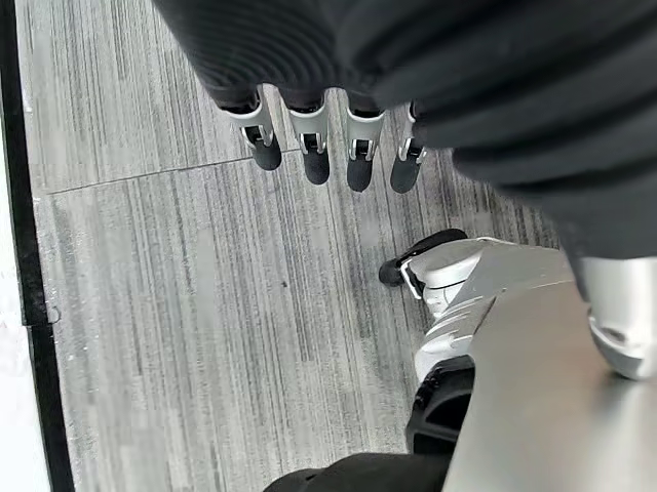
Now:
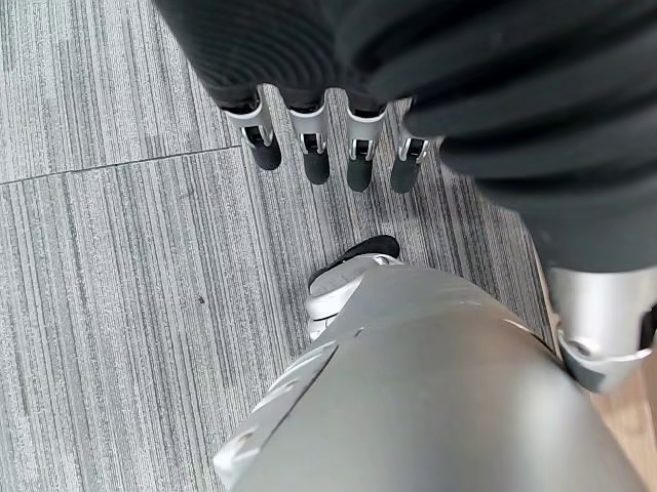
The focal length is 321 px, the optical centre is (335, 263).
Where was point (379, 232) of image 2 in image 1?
[448, 227]
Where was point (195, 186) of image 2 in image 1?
[281, 182]
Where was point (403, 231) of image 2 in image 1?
[472, 226]
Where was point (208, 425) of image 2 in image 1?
[289, 393]
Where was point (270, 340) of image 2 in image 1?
[343, 322]
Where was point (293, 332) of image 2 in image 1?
[363, 316]
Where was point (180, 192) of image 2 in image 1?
[268, 188]
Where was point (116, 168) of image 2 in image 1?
[215, 167]
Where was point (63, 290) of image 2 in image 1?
[171, 271]
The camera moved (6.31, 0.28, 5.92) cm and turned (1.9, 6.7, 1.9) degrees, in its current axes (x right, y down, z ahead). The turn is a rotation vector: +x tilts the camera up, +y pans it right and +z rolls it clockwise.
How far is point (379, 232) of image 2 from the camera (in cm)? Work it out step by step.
In image 1: (448, 227)
Lens distortion: small
Corrected for the turn = (448, 227) rotated by (-1.9, -6.7, -1.9) degrees = (406, 236)
Shift in x = 406 - 379 = 27 px
Pixels from centre = 406 - 335 = 71 px
Depth = (focal length * move right - pixels from centre * move ahead) / shift = (321 * 6.31 - 71 * 5.92) / 27 = (2025.51 - 420.32) / 27 = 1605.19 / 27 = 59.5 cm
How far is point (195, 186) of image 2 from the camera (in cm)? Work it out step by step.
In image 1: (281, 182)
Lens distortion: small
Corrected for the turn = (281, 182) rotated by (-1.9, -6.7, -1.9) degrees = (239, 194)
Shift in x = 239 - 195 = 44 px
Pixels from centre = 239 - 335 = -96 px
Depth = (focal length * move right - pixels from centre * move ahead) / shift = (321 * 6.31 - (-96) * 5.92) / 44 = (2025.51 - (-568.32)) / 44 = 2593.83 / 44 = 59.0 cm
